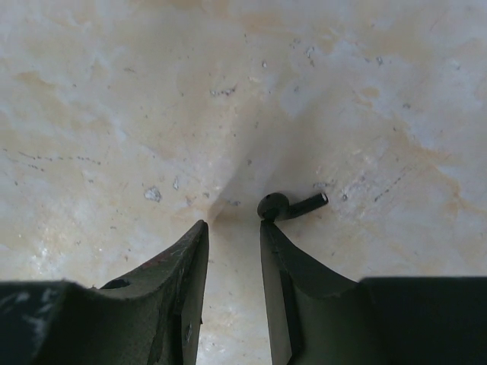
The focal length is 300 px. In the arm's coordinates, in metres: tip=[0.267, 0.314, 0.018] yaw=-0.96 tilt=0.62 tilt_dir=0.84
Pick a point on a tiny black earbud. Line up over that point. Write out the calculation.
Tiny black earbud: at (275, 207)
Where the gripper would land: (237, 221)
Gap right in the picture ≈ 0.018 m
Gap up in the picture ≈ 0.010 m
Picture right, in the arm's axes = (cos(yaw), sin(yaw)) = (cos(-0.96), sin(-0.96)) = (0.574, -0.819)
Picture up, in the arm's axes = (-sin(yaw), cos(yaw)) = (0.819, 0.574)
Move = gap right × picture right + gap up × picture up = 0.018 × (0.574, -0.819) + 0.010 × (0.819, 0.574) = (0.019, -0.009) m
New position = tip + move = (0.267, 0.314) + (0.019, -0.009) = (0.286, 0.305) m
Length of the move = √(0.019² + (-0.009)²) = 0.021 m
Lined up to begin with (within 0.02 m)? 0.021 ≥ 0.02, so no
